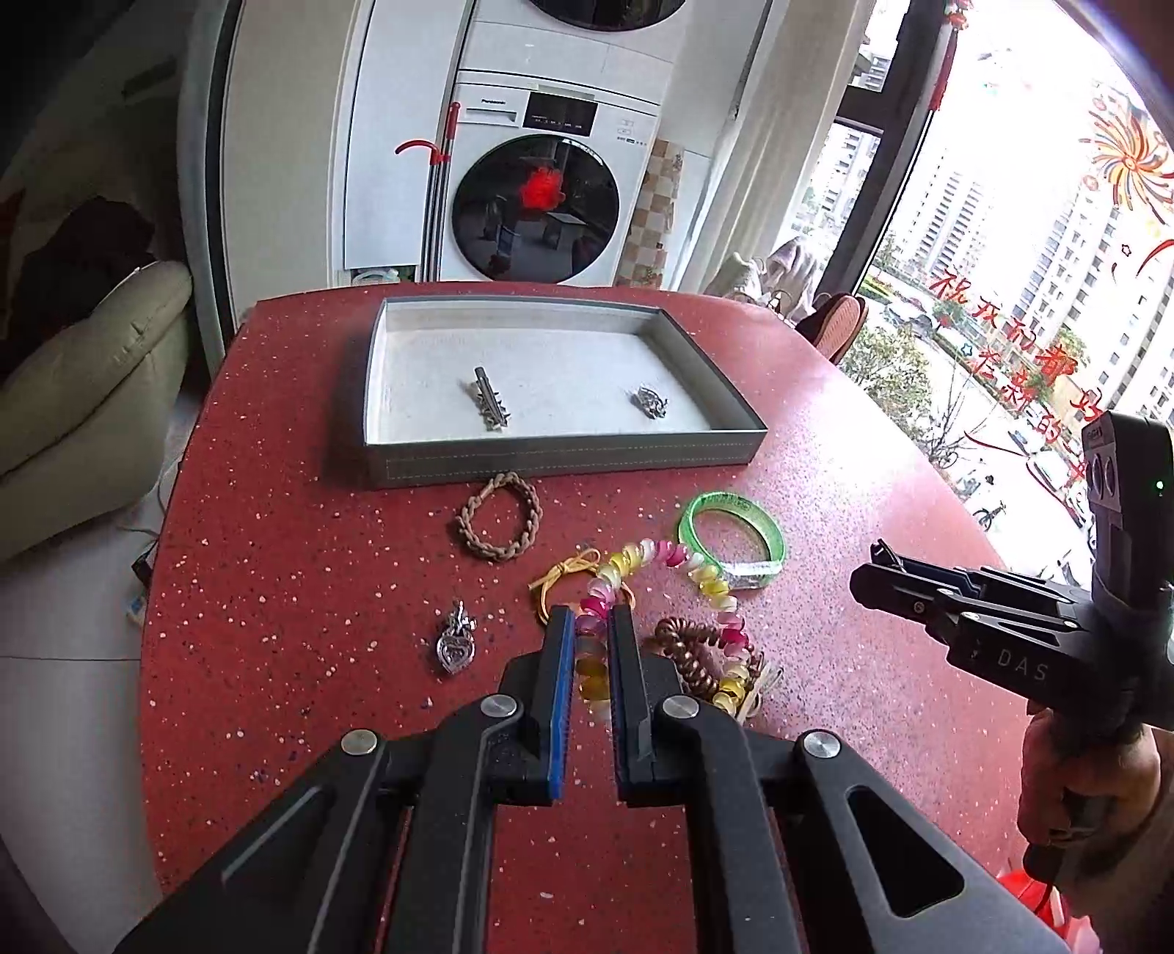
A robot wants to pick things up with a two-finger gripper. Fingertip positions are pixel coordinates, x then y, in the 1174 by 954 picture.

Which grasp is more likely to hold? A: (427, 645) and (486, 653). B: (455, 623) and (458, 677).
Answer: A

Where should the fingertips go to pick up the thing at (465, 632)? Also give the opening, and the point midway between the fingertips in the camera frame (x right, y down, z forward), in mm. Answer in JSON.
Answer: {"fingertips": [[418, 636], [496, 644]], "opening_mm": 39, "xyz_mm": [-66, 68, 208]}

